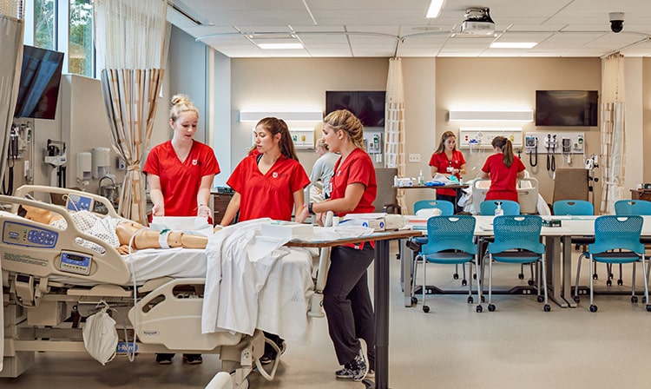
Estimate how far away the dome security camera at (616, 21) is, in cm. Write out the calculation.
Edge pixels: (616, 12), (616, 33)
Physical size ≈ 23.0 cm
Size in the image = 33 - 12 = 21 px
Focal length ≈ 760 px
Distance = focal length × physical size / size in the image = 760 × 23.0 / 21 = 832.4 cm
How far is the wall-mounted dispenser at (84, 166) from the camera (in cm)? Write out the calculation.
Edge pixels: (84, 151), (84, 185)
Physical size ≈ 32.1 cm
Size in the image = 185 - 151 = 34 px
Distance = focal length × physical size / size in the image = 760 × 32.1 / 34 = 717.5 cm
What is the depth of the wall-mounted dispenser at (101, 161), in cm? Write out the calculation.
Edge pixels: (98, 147), (100, 178)
Physical size ≈ 31.8 cm
Size in the image = √((100 - 98)² + (178 - 147)²) = 31 px
Distance = focal length × physical size / size in the image = 760 × 31.8 / 31 = 779.6 cm
